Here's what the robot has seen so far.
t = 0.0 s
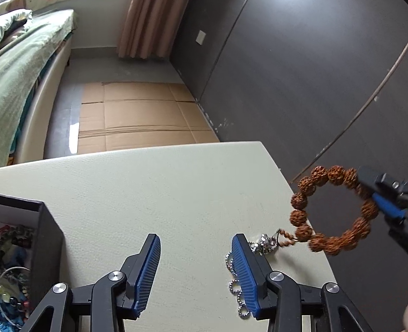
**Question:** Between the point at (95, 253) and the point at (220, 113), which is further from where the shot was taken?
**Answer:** The farther one is the point at (220, 113).

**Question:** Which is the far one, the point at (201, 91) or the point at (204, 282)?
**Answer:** the point at (201, 91)

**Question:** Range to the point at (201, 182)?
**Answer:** About 226 millimeters.

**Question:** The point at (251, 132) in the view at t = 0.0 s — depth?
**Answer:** The depth is 813 millimeters.

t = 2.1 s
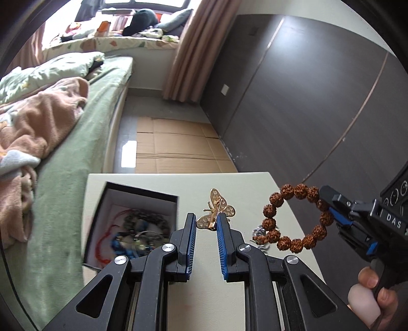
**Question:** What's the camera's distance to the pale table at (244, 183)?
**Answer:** Roughly 360 millimeters.

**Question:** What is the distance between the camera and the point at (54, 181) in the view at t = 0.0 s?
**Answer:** Close to 158 millimeters.

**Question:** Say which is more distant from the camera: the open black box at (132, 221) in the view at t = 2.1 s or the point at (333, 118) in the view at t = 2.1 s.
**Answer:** The point at (333, 118) in the view at t = 2.1 s.

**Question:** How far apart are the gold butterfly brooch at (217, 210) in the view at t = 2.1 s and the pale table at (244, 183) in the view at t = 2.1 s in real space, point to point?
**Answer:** My estimate is 243 millimeters.

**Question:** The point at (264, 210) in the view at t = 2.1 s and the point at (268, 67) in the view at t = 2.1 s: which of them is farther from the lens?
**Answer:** Probably the point at (268, 67) in the view at t = 2.1 s.

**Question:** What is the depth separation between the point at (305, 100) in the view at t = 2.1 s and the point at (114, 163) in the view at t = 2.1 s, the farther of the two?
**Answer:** That's about 205 millimeters.

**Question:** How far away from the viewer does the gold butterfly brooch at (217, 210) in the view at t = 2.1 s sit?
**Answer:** That's 132 millimeters.

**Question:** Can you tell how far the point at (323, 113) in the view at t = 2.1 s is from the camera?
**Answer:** Roughly 512 millimeters.

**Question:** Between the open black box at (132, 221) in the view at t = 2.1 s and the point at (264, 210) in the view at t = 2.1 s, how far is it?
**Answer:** 181 millimeters

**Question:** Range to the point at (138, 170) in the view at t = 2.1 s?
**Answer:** It's 827 millimeters away.

